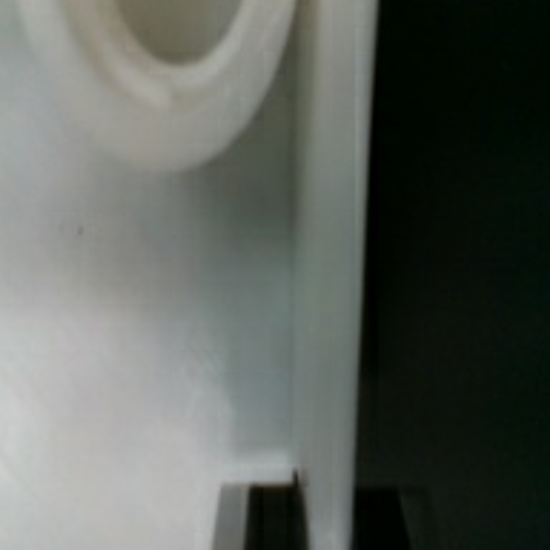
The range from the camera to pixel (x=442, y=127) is 12.0 centimeters.
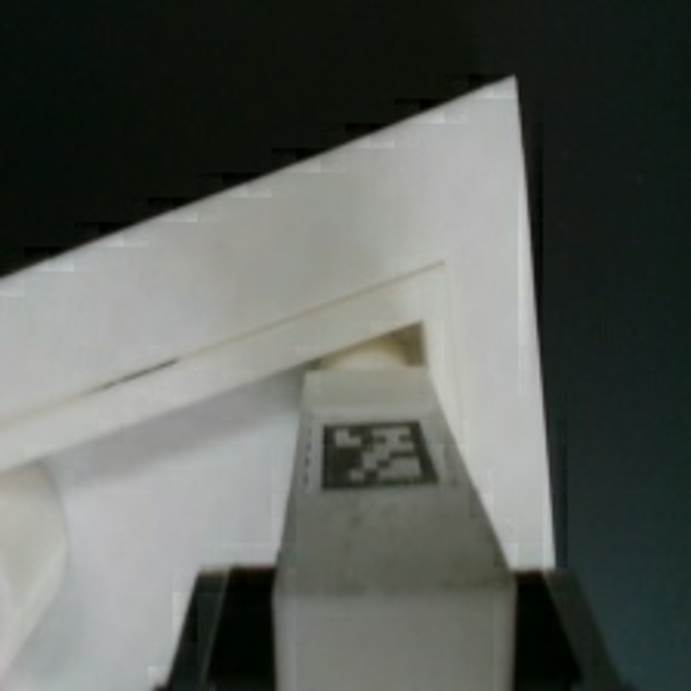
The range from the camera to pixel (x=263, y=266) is 11.8 centimeters.
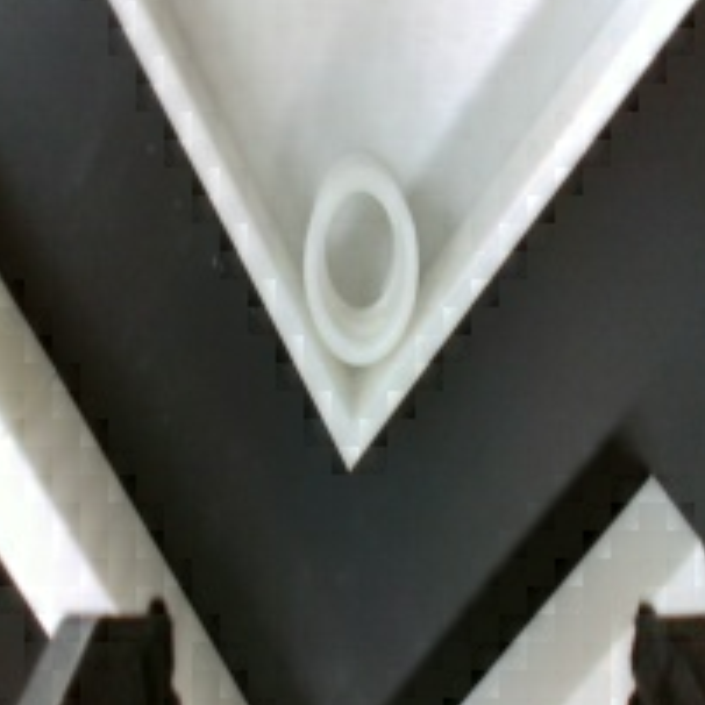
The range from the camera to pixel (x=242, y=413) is 19.1 centimeters.
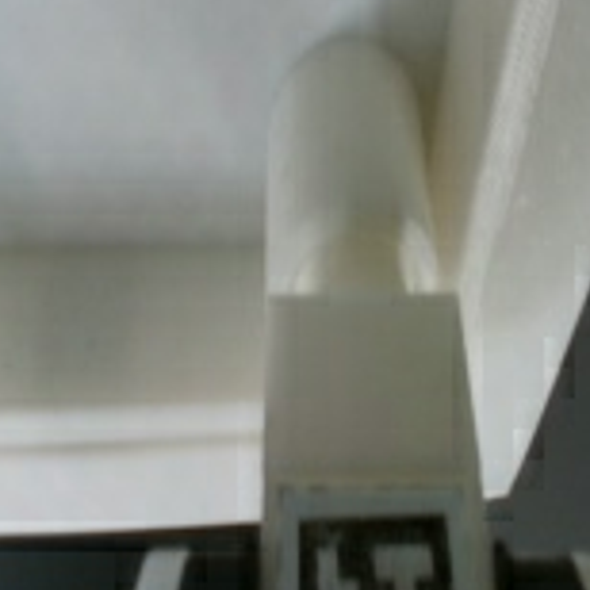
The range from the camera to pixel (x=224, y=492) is 14.4 centimeters.
